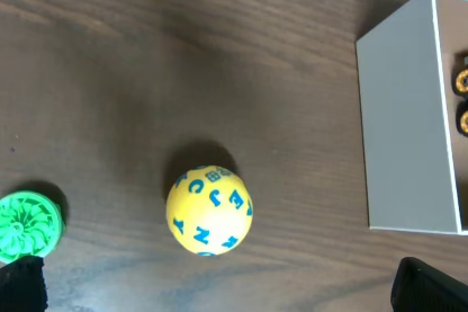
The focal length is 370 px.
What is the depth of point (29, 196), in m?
0.264
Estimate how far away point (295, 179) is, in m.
0.333
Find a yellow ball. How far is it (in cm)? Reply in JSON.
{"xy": [209, 207], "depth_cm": 25.0}
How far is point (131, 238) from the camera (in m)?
0.297
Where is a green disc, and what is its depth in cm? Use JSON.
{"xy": [23, 222], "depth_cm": 25.8}
